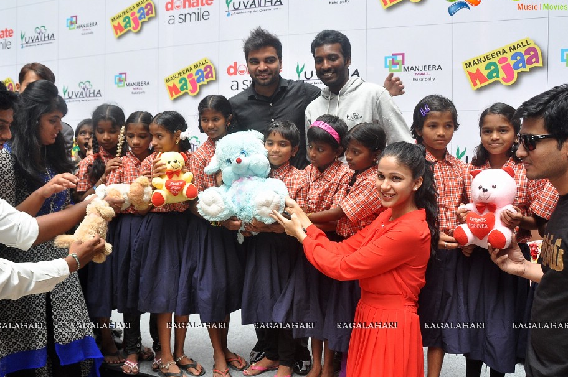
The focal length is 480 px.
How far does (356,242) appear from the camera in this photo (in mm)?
2232

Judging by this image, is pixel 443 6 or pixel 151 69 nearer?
pixel 443 6

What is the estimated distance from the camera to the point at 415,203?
2083mm

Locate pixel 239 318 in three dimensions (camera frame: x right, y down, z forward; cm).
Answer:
(-38, 111, 408)

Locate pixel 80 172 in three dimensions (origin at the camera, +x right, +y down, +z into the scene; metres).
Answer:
(-1.28, -0.10, 2.99)

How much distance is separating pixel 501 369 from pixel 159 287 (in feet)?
6.01

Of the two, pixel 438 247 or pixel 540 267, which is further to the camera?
pixel 438 247

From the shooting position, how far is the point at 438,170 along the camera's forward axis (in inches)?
93.0

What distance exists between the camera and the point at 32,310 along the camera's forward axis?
2355 mm

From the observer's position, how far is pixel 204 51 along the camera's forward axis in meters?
4.68

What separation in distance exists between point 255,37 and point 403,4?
4.81 ft

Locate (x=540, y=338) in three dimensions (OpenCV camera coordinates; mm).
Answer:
(818, 478, 1531)

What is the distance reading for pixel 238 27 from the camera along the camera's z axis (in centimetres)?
450

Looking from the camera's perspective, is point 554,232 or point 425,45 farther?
point 425,45

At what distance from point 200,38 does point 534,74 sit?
9.84 ft

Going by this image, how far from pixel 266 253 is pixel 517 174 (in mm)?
1343

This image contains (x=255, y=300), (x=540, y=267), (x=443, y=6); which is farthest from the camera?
(x=443, y=6)

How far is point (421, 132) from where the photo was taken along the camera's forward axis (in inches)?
96.8

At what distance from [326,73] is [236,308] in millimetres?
1546

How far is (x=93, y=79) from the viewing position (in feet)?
17.6

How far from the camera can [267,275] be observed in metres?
2.67

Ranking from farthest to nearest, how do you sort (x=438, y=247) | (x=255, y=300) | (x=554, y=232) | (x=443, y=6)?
1. (x=443, y=6)
2. (x=255, y=300)
3. (x=438, y=247)
4. (x=554, y=232)

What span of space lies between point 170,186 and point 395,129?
1397 mm
